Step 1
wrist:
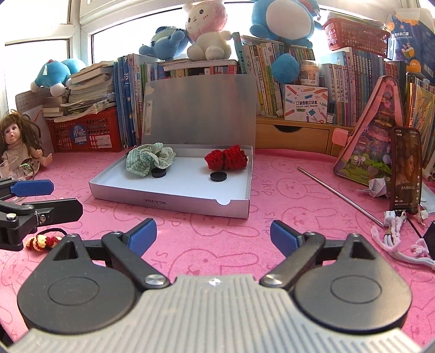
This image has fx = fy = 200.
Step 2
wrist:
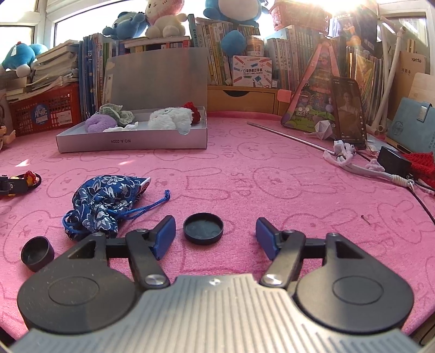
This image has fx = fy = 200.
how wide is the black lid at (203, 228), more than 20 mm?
yes
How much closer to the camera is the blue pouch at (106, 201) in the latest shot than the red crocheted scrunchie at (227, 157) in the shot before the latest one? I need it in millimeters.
266
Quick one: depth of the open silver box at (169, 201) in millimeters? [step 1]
305
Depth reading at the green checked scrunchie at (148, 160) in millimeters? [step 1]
431
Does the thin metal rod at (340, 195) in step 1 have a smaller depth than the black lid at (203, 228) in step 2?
no
